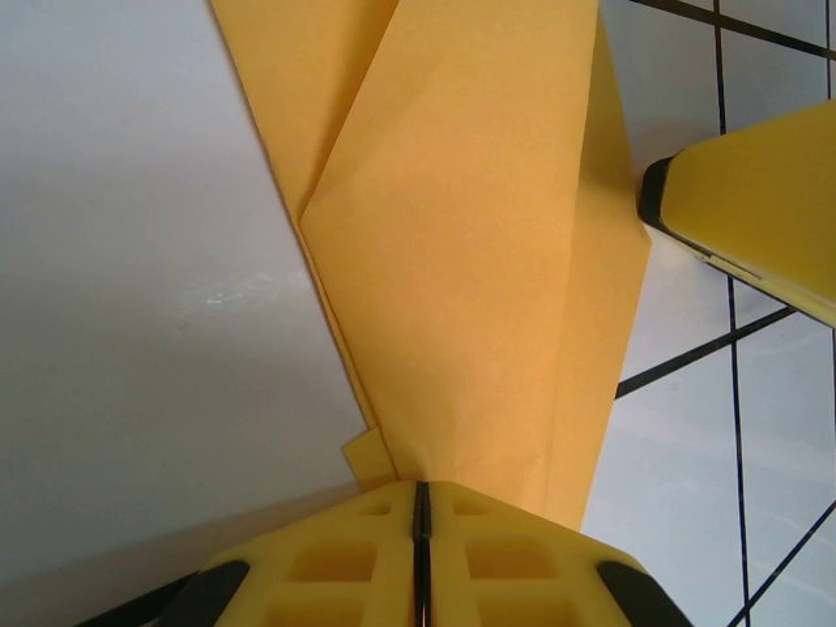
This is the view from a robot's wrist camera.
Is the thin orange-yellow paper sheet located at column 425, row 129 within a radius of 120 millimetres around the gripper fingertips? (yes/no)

yes

